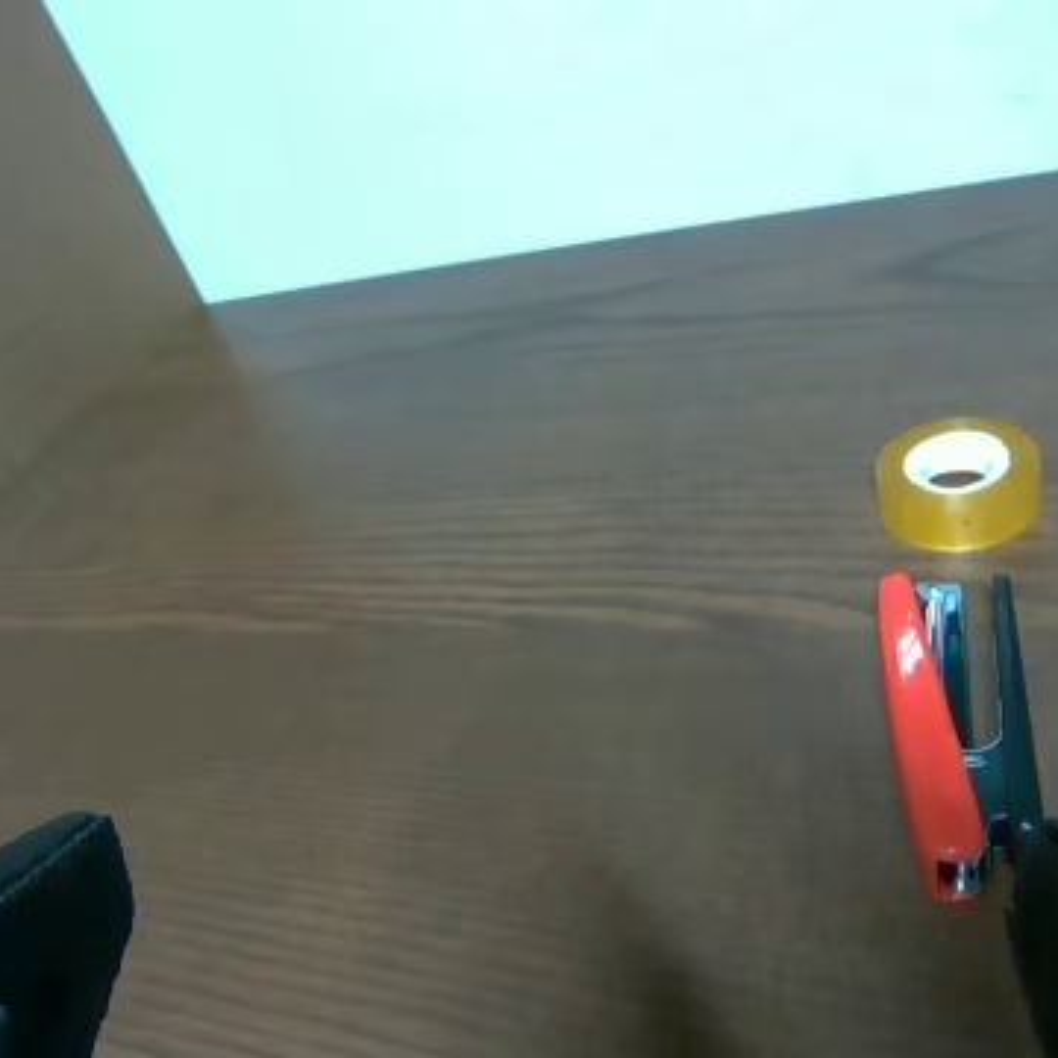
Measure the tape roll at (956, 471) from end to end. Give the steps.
True size ≈ 5.3 cm
Edge pixels: (877, 484), (1038, 484)
Apparent size = 1038 - 877 = 161 px
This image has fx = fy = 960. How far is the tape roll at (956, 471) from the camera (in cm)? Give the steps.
Depth = focal length * true size / apparent size = 960 * 5.3 / 161 = 31.6 cm
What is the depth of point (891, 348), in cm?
43.8
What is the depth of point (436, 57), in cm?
58.3
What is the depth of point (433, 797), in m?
0.309
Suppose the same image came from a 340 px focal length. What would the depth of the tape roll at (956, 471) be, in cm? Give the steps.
Depth = focal length * true size / apparent size = 340 * 5.3 / 161 = 11.2 cm
